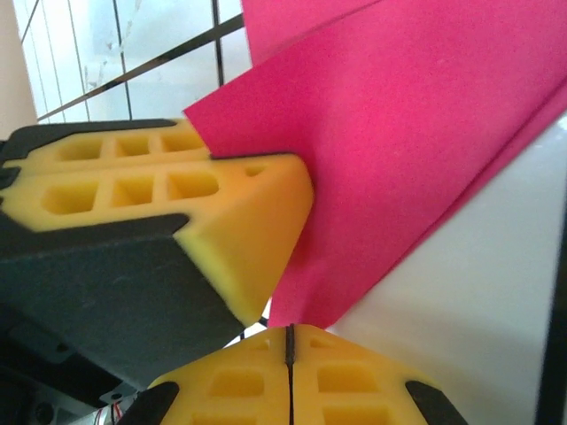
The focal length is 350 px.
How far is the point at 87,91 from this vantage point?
10.15 inches

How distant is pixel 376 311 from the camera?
3.42 inches

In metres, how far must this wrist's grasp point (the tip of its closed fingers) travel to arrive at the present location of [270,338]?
0.014

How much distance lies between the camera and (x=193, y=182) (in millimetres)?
79

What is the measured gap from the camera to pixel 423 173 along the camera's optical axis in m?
0.070

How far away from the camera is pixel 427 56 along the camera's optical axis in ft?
0.211

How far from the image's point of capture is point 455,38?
6.0 cm

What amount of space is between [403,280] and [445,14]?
0.053m

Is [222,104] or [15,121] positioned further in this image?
[15,121]

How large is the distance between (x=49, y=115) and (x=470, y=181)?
1.576ft

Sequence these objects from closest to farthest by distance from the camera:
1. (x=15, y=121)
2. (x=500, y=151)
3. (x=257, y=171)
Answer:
(x=500, y=151), (x=257, y=171), (x=15, y=121)

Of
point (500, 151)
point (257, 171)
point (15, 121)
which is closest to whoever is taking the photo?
point (500, 151)

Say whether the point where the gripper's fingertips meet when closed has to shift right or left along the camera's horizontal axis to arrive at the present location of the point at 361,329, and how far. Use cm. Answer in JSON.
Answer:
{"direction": "right", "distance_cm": 1.8}

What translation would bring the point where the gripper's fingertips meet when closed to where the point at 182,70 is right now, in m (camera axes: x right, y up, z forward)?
(-0.043, 0.093, 0.047)

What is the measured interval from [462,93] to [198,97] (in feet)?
0.325

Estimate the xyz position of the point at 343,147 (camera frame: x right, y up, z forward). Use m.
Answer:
(0.014, 0.016, 0.083)

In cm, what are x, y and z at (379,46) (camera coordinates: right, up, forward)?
(1.9, 3.4, 7.0)

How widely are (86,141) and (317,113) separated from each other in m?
0.058

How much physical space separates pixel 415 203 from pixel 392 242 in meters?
0.011

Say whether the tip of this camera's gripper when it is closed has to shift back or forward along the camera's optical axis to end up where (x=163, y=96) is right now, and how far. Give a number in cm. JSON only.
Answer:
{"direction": "forward", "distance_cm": 6.4}

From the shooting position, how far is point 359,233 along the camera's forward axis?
0.085 meters

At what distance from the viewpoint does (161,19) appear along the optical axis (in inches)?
5.70

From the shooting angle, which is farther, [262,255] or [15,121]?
[15,121]

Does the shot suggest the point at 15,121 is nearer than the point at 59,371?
No

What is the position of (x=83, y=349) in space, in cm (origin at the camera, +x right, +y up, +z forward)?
(-4.1, -2.7, 7.1)

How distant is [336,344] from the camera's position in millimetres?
77

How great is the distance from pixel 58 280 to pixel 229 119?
0.046 metres
